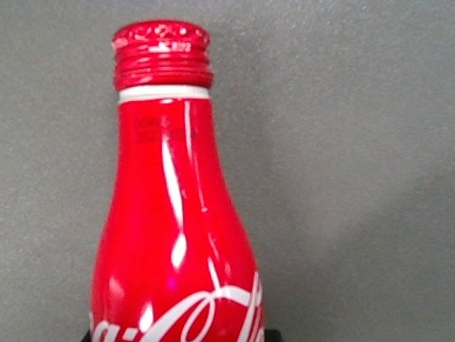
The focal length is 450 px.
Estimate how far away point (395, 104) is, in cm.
15.6
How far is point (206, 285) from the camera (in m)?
0.113
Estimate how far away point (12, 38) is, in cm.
15.6
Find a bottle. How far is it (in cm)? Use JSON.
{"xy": [176, 317], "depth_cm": 11.0}
